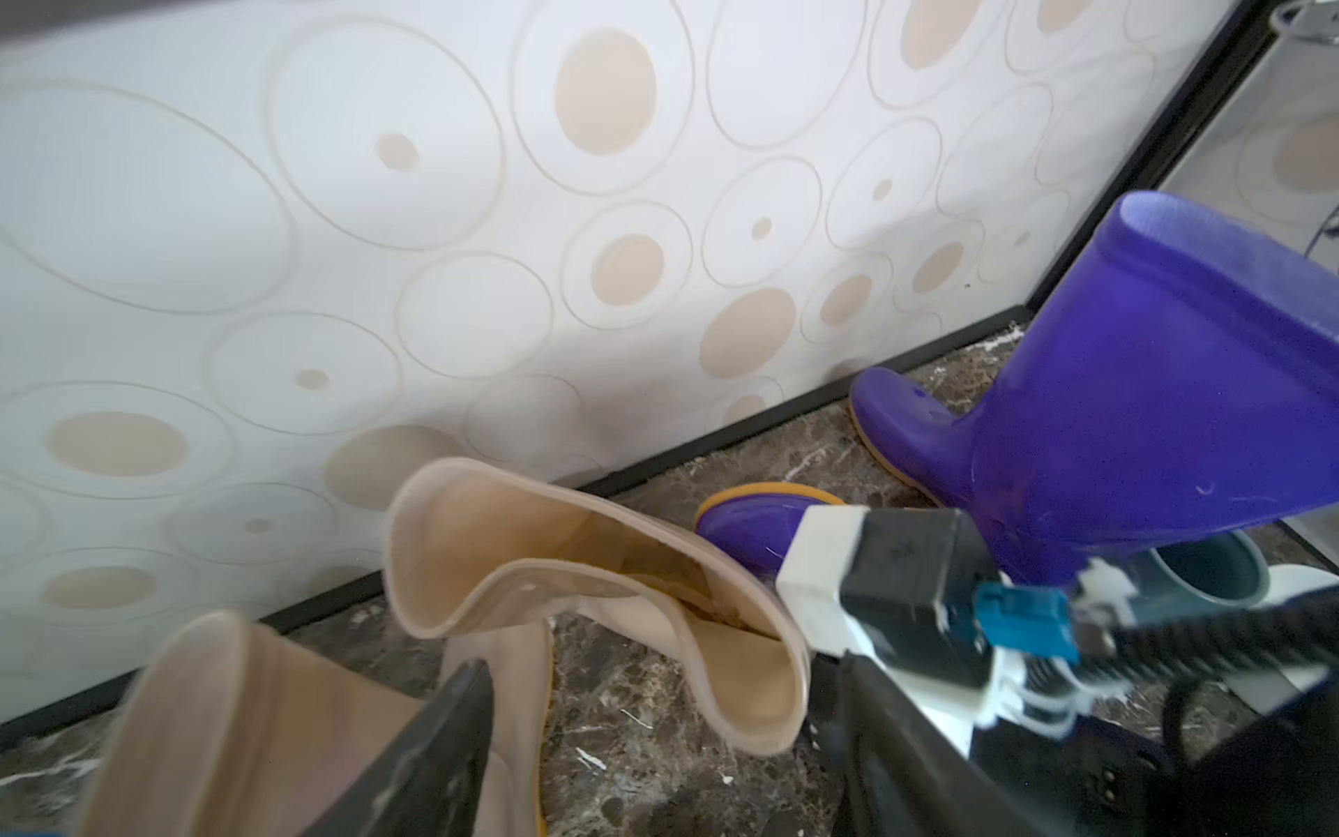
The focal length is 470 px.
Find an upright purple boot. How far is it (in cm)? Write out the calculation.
Location: (1131, 406)
Edges: (1072, 266), (1157, 546)
Apparent size = √((1157 − 1072)² + (546 − 266)²) = 293 px
Real size ≈ 16.8 cm
Depth = focal length × real size / apparent size = 470 × 16.8 / 293 = 26.9 cm
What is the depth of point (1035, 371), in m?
0.305
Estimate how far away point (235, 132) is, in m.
0.207
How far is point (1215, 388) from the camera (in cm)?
22.5
